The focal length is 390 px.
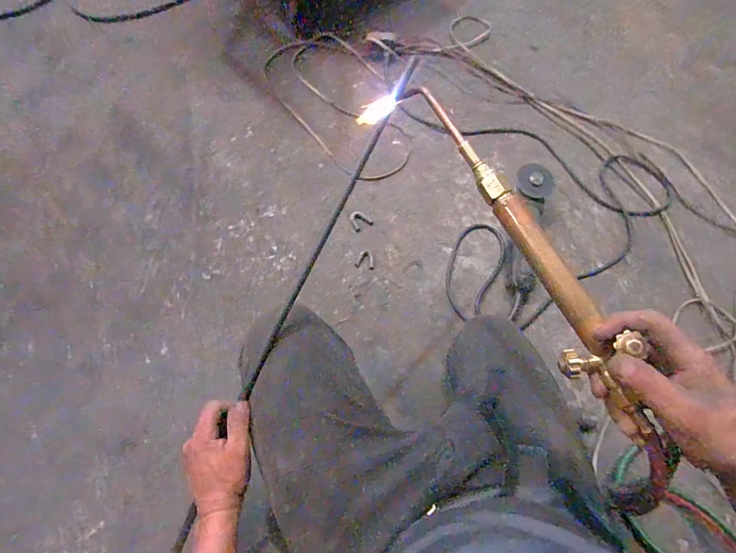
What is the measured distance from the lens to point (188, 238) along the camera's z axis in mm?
894

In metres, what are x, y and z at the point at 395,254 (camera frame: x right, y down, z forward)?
(0.062, -0.049, 0.887)

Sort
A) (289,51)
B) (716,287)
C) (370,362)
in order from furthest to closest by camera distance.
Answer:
(289,51)
(716,287)
(370,362)

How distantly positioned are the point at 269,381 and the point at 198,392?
1.148 ft

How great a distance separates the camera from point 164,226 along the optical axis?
2.949 ft

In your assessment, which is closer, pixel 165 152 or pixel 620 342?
pixel 620 342

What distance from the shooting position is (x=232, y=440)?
47.9cm

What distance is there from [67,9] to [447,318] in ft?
4.666

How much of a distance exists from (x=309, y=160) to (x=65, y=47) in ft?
2.917

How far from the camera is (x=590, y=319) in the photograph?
13.73 inches

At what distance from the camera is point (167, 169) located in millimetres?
946

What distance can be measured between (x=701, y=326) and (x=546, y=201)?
0.410 meters

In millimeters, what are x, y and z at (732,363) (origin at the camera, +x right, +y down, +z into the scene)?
(753, 180, 807)

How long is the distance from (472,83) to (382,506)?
3.423ft

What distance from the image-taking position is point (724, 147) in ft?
3.543

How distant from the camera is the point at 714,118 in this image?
1.110 metres

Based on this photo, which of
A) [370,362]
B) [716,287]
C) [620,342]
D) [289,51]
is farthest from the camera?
[289,51]

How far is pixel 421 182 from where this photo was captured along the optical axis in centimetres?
96.3

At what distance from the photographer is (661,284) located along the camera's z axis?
871mm

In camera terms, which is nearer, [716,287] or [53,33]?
[716,287]

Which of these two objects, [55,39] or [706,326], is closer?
[706,326]

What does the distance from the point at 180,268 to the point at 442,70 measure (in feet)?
2.918

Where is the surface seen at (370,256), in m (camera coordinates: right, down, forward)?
(0.007, -0.045, 0.875)
